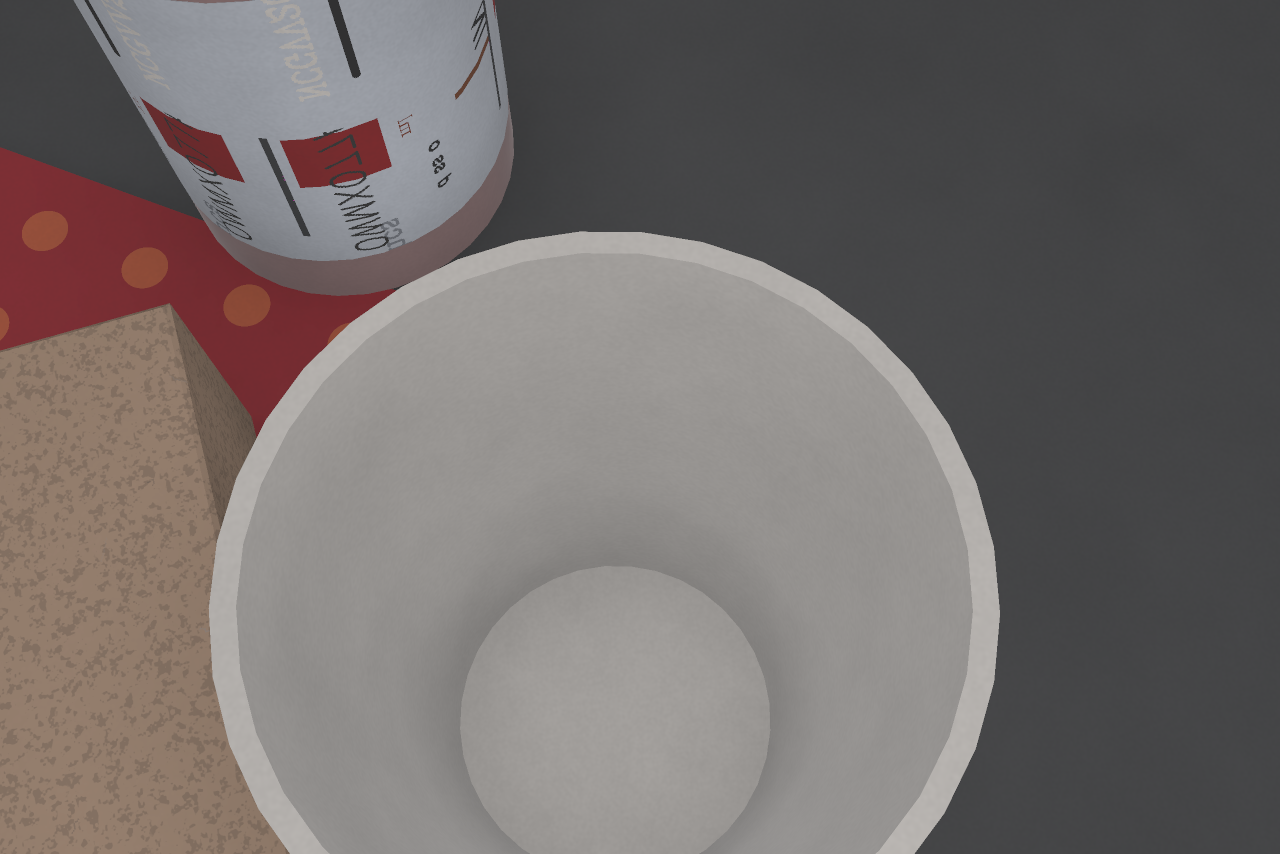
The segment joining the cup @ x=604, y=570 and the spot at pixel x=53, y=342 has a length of 4 inches.
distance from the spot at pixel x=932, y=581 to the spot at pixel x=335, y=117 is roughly 5 inches
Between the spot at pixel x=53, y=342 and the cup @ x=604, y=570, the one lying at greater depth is the cup @ x=604, y=570.
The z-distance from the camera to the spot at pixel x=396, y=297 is 6 inches.
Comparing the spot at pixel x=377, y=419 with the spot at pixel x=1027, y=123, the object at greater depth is the spot at pixel x=1027, y=123.
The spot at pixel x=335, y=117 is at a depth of 9 inches.
